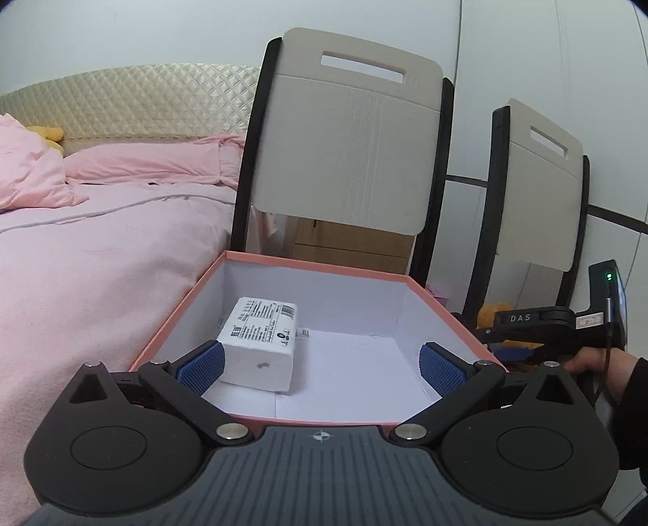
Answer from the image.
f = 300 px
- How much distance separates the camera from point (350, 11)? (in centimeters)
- 102.0 centimetres
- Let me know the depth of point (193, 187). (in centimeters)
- 57.8 centimetres
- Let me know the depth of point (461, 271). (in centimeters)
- 114.0 centimetres
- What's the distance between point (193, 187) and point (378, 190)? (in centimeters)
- 37.6 centimetres
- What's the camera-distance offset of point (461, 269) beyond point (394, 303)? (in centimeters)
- 65.6 centimetres
